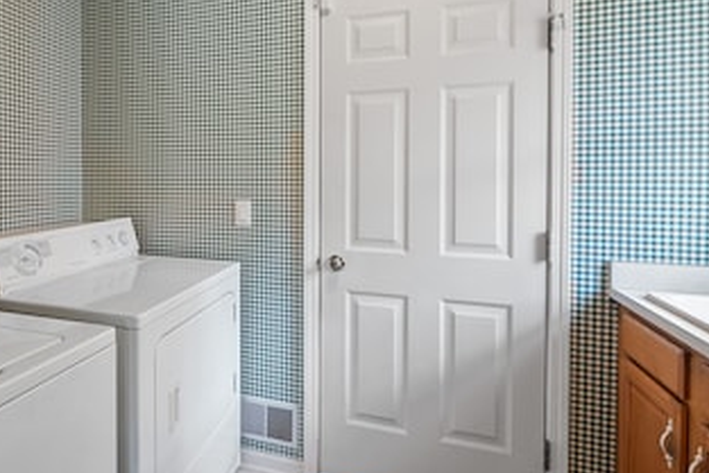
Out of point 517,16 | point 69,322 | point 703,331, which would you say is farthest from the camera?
point 517,16

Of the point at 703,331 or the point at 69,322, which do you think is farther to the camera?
the point at 703,331

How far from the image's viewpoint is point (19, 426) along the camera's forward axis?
2.94 feet

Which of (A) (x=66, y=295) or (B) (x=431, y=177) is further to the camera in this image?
(B) (x=431, y=177)

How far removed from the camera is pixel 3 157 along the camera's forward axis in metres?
1.73

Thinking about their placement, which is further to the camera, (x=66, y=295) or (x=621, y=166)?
(x=621, y=166)

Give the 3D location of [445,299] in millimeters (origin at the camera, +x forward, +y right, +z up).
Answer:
(2010, 297, -218)

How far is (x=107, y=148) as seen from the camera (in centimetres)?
216

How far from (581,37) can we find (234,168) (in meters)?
1.36

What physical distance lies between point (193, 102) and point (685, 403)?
190 cm

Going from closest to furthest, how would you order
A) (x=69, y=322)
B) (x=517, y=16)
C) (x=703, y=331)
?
(x=69, y=322), (x=703, y=331), (x=517, y=16)

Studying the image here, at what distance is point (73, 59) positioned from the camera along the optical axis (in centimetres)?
207

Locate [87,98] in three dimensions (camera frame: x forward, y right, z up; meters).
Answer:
(2.14, -1.31, 0.67)

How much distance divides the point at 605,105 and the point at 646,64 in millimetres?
171

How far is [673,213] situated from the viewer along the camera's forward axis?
1859 mm

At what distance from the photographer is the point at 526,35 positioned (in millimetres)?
1842

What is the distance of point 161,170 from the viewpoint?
6.96ft

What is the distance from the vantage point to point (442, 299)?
2.01 meters

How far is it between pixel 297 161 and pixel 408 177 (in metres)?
0.45

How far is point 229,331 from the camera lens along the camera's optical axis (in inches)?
77.2

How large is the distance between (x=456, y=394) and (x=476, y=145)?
3.05 feet

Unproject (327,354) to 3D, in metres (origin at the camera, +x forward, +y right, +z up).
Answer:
(2.12, -0.15, -0.46)

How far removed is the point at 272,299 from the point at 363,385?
1.61ft
